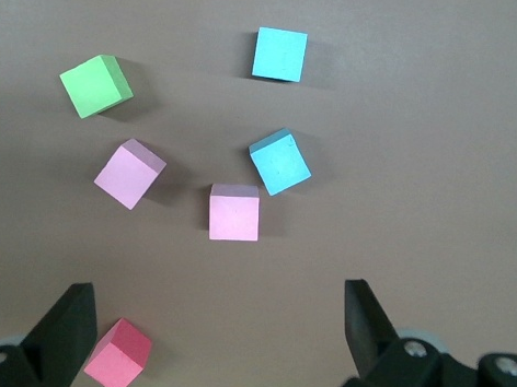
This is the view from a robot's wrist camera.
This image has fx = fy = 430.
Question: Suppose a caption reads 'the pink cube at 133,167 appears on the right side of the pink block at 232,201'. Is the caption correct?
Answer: no

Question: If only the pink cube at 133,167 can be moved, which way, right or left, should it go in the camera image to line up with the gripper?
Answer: right

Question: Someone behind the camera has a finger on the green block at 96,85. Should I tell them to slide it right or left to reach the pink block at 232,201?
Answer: right

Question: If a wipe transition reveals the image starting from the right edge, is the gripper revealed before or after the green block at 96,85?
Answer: before

